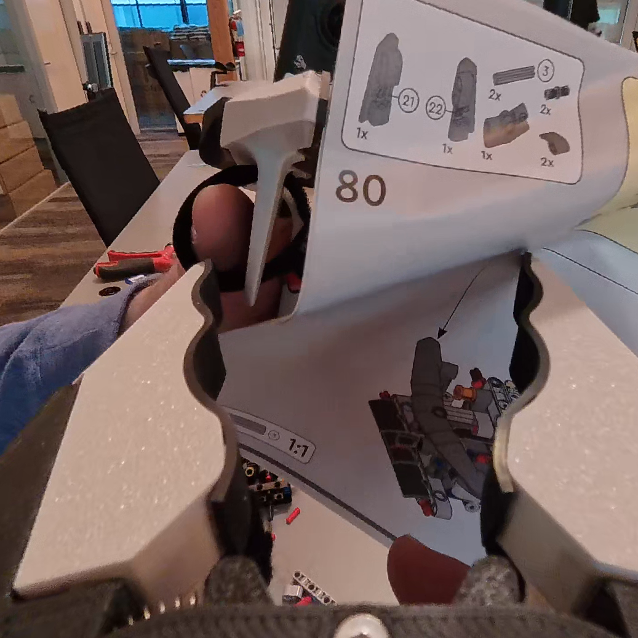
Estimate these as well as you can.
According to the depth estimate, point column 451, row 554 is 6.3 inches from the camera.
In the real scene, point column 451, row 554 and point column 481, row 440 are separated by 1.6 inches, point to point.
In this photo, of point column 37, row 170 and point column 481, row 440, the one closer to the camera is point column 481, row 440.
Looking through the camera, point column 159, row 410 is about 3.3 inches away.
